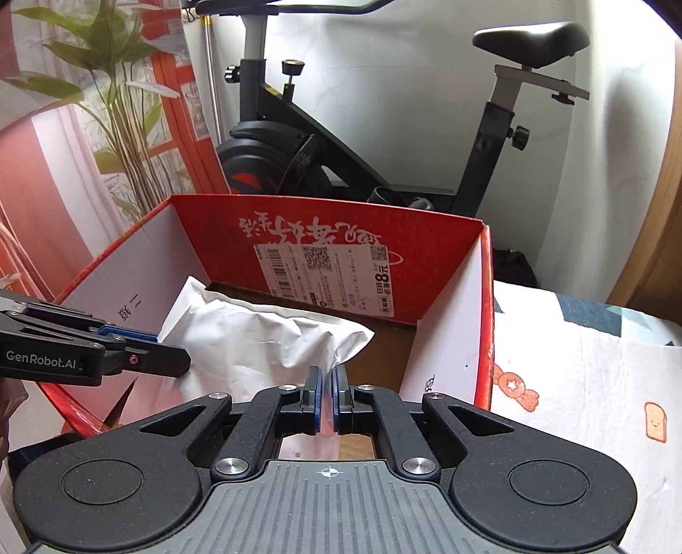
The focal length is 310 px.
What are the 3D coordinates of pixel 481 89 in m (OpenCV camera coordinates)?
(0.427, -0.575, 0.660)

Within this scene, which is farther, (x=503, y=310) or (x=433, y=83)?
(x=433, y=83)

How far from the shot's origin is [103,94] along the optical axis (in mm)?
383

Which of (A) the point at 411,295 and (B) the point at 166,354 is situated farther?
(A) the point at 411,295

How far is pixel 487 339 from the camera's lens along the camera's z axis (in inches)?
5.37

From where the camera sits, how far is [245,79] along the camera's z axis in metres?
0.641

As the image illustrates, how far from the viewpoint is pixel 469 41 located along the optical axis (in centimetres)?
57.7

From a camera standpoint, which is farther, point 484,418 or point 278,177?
point 278,177

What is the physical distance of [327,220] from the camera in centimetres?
24.8

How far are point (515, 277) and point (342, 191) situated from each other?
61.3 cm

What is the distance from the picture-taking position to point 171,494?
0.149 feet

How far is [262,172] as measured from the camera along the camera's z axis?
0.810 meters

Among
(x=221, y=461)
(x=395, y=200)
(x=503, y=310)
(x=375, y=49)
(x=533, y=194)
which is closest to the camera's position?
(x=221, y=461)

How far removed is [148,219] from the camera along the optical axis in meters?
0.279

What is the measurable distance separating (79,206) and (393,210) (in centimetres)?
54.5

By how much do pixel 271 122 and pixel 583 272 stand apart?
81.9 centimetres

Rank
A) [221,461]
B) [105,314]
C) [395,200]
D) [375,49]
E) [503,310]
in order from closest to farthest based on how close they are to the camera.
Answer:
[221,461]
[105,314]
[503,310]
[395,200]
[375,49]

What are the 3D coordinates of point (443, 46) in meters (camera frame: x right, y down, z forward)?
(0.320, -0.685, 0.619)

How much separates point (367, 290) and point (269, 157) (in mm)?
635

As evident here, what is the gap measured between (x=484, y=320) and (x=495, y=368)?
0.470 feet

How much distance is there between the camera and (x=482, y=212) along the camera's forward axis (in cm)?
92.0

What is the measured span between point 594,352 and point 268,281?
35.7 cm

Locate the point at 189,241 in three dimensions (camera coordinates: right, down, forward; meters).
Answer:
(-0.151, -0.063, 0.328)
